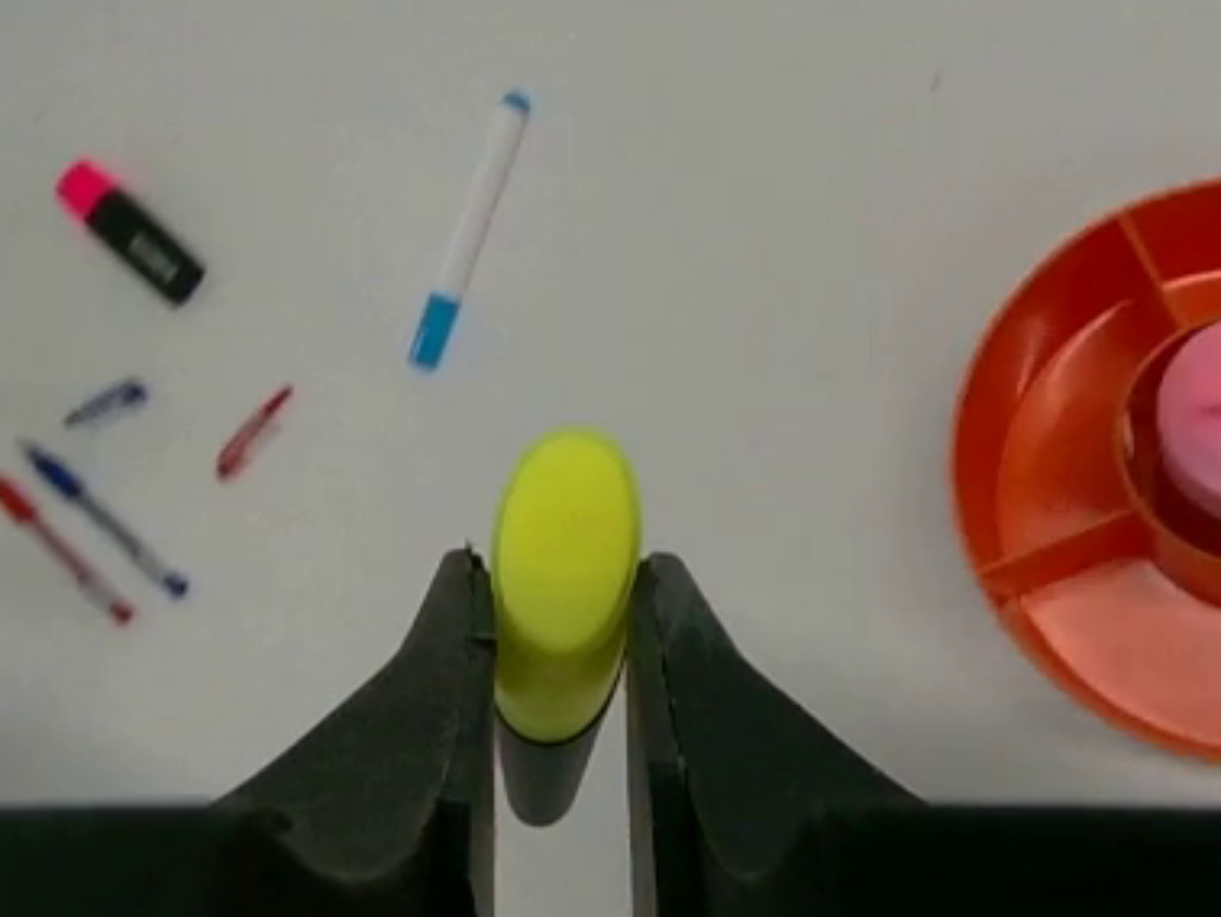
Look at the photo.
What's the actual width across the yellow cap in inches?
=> 0.5 inches
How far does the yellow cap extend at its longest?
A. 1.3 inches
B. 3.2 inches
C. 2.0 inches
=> A
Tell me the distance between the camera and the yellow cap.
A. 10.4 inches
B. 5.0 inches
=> B
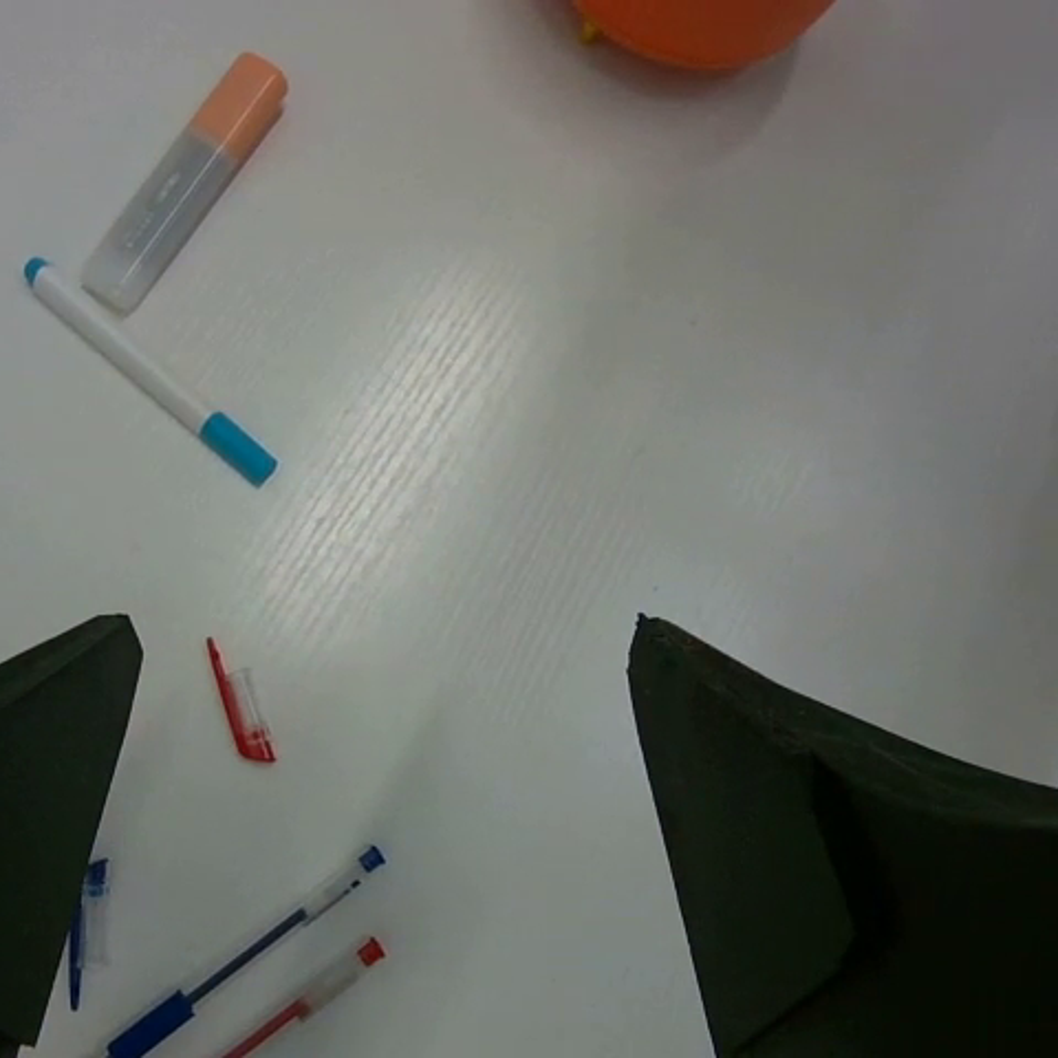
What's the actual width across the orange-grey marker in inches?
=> 1.0 inches
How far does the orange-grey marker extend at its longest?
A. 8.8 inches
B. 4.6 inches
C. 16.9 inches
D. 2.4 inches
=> B
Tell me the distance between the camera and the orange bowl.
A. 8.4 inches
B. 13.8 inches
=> B
